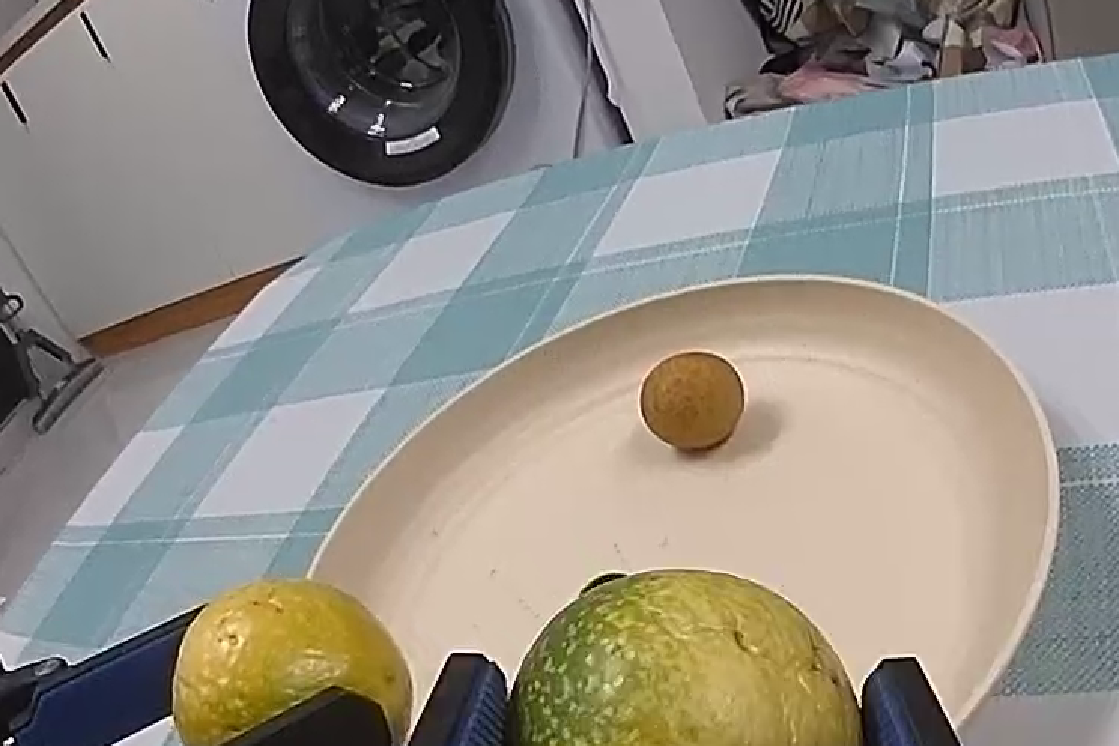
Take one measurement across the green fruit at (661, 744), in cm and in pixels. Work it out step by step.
Actual size ≈ 4.3 cm
Edge pixels: (510, 744), (861, 744)
Apparent size = 861 − 510 = 351 px
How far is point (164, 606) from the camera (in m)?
0.315
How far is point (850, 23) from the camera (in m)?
1.508
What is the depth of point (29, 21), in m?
1.483
